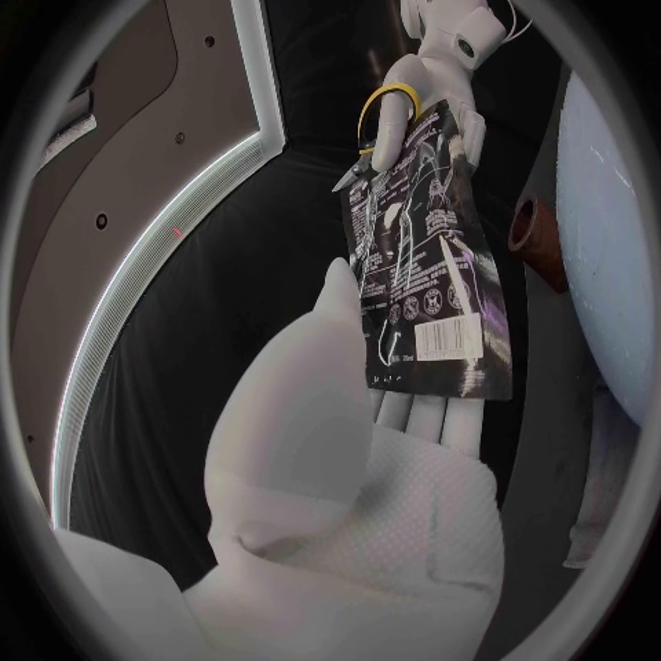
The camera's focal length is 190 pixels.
If you measured straight from the spot at pixel (267, 179) to the spot at pixel (223, 210) with a ruler, what would you get, in cm? Round it. Leave out the unit. Answer: 34
How much further away from here is the spot at pixel (219, 178) than the spot at pixel (280, 222), in cm? Round it. Leave out the unit. Answer: 14
Is the spot at pixel (262, 215) nearer to the point the photo was taken from than the spot at pixel (194, 464)? Write 1 for yes and 0 for no. Answer: 0
The spot at pixel (262, 215) and the spot at pixel (194, 464): distance, in cm? Round it. Leave out the unit. Answer: 100
Need the closer of the spot at pixel (223, 210) and the spot at pixel (221, 311) to the camera. Answer: spot at pixel (221, 311)
What's the as-the-crow-flies distance from the spot at pixel (221, 311) to the spot at pixel (280, 222), in cm? Round it. Leave out the unit. Answer: 47
I'd like the distance from the camera to the spot at pixel (267, 179). Report lengths in cm. Round it. Leave out the unit. Answer: 108
